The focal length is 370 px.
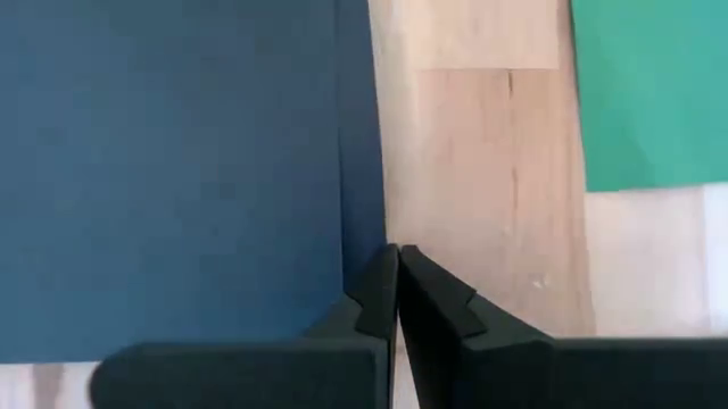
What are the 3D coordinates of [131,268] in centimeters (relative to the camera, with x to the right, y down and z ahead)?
(-6.7, 1.8, 10.7)

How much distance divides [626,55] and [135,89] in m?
0.147

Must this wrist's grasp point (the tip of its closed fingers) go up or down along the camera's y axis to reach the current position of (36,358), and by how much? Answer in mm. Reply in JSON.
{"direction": "down", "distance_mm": 25}

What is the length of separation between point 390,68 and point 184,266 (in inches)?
3.29

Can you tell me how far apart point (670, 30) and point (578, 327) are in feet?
0.312

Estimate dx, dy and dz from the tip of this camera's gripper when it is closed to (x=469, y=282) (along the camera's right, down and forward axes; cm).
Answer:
(2.1, 0.4, 0.1)

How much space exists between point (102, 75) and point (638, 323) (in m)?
0.176

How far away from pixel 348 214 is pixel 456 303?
0.047m

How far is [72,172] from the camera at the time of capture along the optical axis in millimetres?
106

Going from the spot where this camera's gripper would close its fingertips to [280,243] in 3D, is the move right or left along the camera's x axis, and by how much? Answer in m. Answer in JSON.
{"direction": "left", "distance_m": 0.034}

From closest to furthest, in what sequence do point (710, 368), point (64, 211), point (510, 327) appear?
point (710, 368)
point (510, 327)
point (64, 211)

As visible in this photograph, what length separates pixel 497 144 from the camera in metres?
0.110

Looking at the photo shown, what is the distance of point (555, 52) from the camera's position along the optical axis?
111mm

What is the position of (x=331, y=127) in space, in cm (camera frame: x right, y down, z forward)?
(-0.9, -2.3, 10.9)

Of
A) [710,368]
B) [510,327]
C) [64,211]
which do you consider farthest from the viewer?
[64,211]

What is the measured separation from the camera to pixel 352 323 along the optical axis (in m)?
0.063

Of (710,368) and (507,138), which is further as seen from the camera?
(507,138)

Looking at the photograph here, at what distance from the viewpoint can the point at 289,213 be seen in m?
0.109

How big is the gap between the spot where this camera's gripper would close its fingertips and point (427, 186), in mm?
25

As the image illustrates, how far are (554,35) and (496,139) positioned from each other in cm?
3.6

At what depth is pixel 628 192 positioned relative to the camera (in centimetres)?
11.2

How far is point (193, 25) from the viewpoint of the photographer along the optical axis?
4.22 inches

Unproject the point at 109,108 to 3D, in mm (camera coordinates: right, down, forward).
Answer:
(-73, -28, 107)

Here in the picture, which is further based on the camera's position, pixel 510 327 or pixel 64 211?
pixel 64 211

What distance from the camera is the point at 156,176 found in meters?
0.107

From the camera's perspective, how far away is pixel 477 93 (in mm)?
110

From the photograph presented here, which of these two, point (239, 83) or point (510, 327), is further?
point (239, 83)
